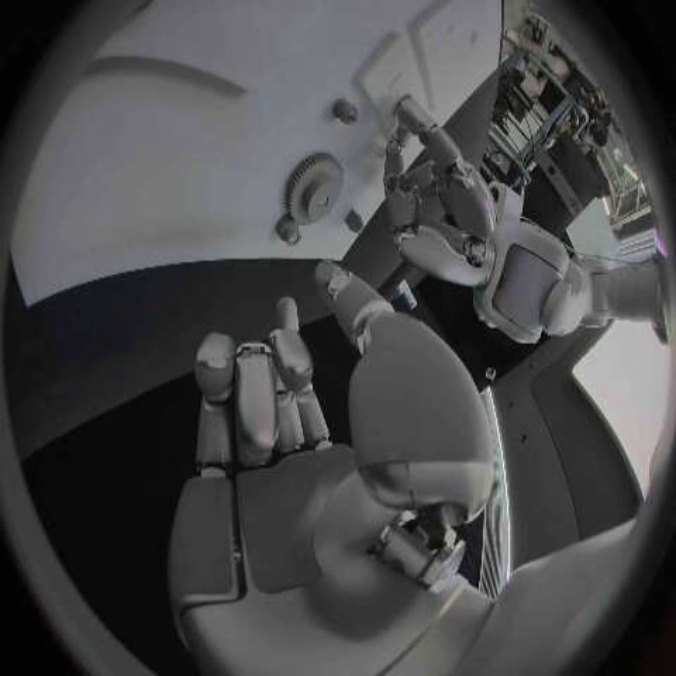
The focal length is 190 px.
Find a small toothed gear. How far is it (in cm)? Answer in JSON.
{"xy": [313, 189], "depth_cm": 14.1}
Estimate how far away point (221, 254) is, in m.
0.146
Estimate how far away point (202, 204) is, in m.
0.101
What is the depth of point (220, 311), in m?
0.208
